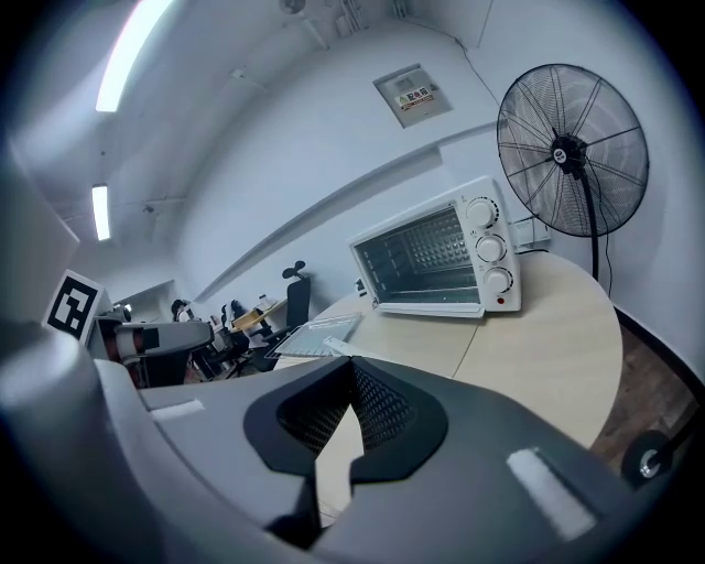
Operator: which of the metal baking tray @ column 314, row 331 and pixel column 328, row 256 does the camera see from farther away
Robot: pixel column 328, row 256
Operator: Give an estimate of the distance between the metal baking tray @ column 314, row 331 and pixel column 328, row 256. (in cm) Digits only.
Robot: 107
Operator: depth from camera for pixel column 310, row 313
(in cm) Digits only.
Robot: 194
Operator: Pixel column 354, row 275 or pixel column 353, row 141: which one is nearer the camera?
Robot: pixel column 353, row 141
